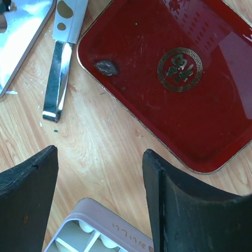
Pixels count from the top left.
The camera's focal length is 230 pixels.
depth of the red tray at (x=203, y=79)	28.3 centimetres.
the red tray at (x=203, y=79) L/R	Right.
